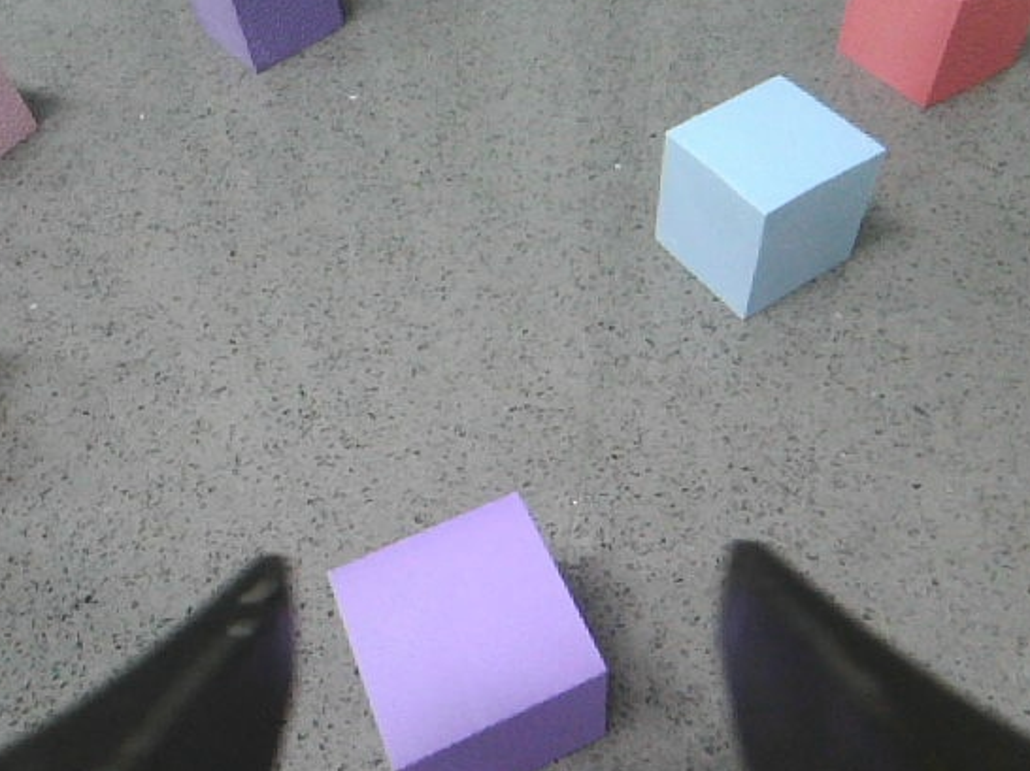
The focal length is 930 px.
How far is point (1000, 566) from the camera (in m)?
0.32
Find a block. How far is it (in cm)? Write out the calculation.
Location: (481, 668)
Endpoints: (371, 700), (573, 603)
Size in the image = sqrt((573 - 371)**2 + (700 - 603)**2) = 224 px
Physical size ~ 6.0 cm
Depth = focal length * physical size / size in the image = 930 * 6.0 / 224 = 24.9 cm
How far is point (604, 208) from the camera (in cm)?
43.5
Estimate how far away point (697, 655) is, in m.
0.31
